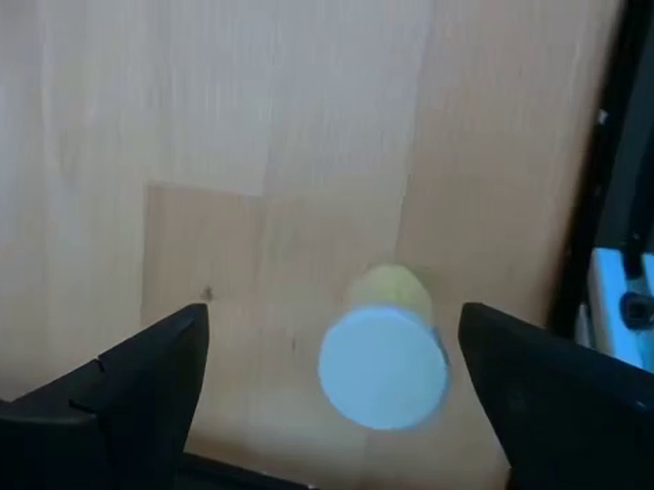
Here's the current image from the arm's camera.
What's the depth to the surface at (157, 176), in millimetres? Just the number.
158
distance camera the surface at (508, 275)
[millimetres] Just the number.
144
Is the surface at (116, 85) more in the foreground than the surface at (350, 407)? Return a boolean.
false
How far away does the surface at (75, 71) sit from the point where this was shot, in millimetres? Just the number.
157
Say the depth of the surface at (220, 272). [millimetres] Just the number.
160
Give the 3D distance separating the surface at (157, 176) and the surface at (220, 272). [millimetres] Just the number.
43
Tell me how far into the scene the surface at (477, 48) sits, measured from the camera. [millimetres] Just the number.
135
